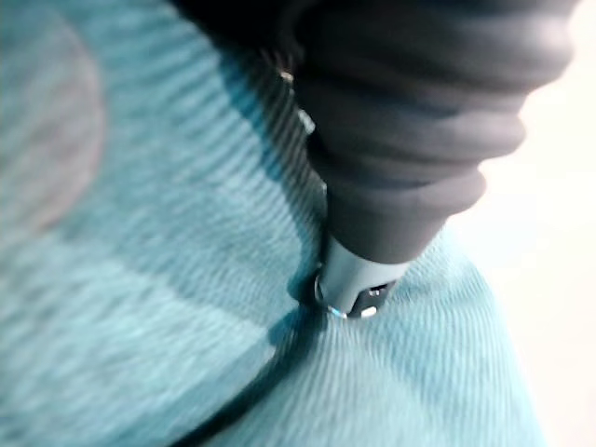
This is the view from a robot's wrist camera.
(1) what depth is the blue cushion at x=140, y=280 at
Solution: 2.6 inches.
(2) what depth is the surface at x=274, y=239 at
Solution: 3.3 inches.
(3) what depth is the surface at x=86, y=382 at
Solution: 2.3 inches.
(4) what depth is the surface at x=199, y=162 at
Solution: 2.7 inches.
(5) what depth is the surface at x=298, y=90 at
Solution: 2.8 inches.
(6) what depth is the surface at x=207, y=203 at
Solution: 2.8 inches.
